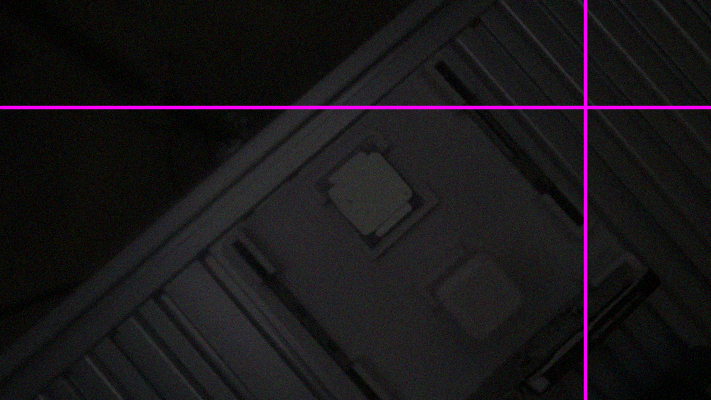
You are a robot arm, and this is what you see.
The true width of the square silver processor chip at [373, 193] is 2.1 inches.
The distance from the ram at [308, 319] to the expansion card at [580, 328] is 6.5 inches.
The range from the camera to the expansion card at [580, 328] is 12.1 inches.
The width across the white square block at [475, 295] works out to 1.1 inches.
